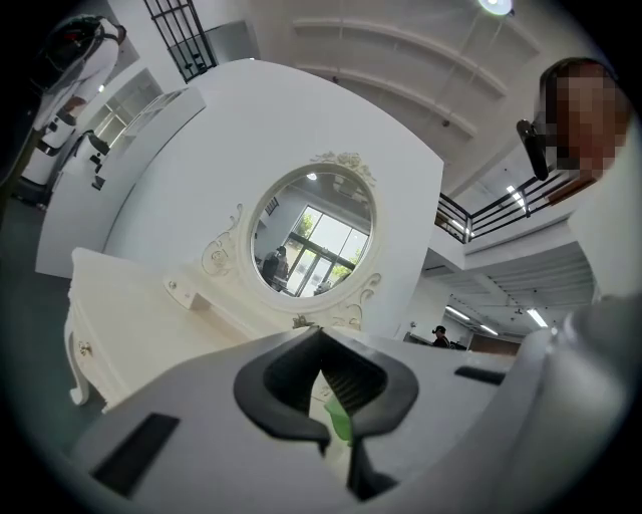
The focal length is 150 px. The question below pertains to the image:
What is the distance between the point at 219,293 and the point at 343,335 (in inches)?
22.15

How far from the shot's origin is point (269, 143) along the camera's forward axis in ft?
2.173

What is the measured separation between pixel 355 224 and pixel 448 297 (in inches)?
177.87

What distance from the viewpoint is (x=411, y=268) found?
55.5 cm

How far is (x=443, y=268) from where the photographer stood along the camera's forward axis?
2.751 meters

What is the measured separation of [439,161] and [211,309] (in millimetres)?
1430

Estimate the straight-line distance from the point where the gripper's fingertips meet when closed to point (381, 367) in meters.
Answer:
0.059

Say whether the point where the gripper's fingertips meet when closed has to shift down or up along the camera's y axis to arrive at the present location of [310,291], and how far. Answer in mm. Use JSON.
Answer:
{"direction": "down", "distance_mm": 82}

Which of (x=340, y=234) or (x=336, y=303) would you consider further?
(x=340, y=234)

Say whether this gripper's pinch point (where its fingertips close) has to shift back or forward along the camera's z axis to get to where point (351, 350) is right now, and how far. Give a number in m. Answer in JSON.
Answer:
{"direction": "back", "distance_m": 0.038}

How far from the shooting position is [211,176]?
24.81 inches

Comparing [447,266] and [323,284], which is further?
[447,266]

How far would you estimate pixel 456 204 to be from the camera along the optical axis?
8.462 feet

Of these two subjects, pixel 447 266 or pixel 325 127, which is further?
pixel 447 266

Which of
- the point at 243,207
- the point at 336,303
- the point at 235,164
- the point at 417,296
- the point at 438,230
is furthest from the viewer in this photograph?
the point at 417,296

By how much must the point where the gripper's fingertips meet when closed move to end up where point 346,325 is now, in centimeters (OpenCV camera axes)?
(8.2, 19.0, 36.6)

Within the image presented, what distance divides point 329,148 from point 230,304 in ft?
2.570

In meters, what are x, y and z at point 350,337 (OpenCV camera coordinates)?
(0.019, 0.053, 0.087)

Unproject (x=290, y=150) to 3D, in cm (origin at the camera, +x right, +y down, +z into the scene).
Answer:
(-14.1, -49.9, 63.7)

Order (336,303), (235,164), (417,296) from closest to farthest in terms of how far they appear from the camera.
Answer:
1. (336,303)
2. (235,164)
3. (417,296)

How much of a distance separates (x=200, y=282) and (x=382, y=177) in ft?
2.877

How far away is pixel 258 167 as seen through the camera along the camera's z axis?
61.5cm

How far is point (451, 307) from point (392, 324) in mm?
4838

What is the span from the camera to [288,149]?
2.102 feet

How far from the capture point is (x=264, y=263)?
0.562 meters

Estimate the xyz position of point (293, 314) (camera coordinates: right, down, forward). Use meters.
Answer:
(-0.087, 0.204, 0.478)

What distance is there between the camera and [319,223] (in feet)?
1.975
